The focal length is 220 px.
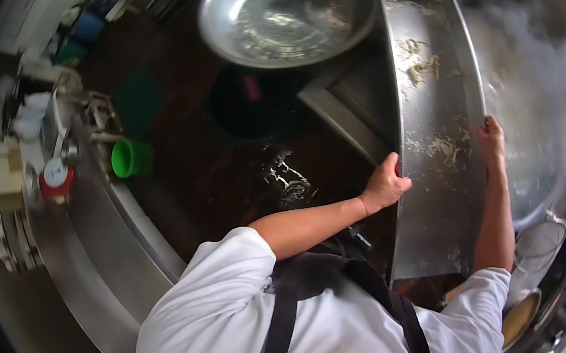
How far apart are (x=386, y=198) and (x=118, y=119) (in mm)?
2028

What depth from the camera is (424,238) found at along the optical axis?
0.474m

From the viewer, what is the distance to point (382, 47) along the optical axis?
52.5 cm

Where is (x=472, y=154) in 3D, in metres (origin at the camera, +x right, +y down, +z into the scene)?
(0.491, -0.051, 0.427)

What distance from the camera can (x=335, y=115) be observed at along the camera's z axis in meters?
0.629

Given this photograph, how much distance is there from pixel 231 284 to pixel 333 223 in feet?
0.727

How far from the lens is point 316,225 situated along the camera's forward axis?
39.2cm

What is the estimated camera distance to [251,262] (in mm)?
296

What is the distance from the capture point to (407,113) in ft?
1.564

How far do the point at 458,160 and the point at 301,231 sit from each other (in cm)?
43.9

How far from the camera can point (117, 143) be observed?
1327mm

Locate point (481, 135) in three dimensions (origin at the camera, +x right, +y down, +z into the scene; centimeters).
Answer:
(44.5, -8.6, 34.8)

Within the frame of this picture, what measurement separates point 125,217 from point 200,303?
80.7cm

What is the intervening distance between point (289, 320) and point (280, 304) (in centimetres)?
2.6

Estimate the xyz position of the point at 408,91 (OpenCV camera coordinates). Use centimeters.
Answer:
(31.6, -21.3, 47.2)

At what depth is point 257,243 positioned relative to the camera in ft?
1.123

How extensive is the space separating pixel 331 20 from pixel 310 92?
0.375 metres

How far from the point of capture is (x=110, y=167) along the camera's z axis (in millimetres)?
1598
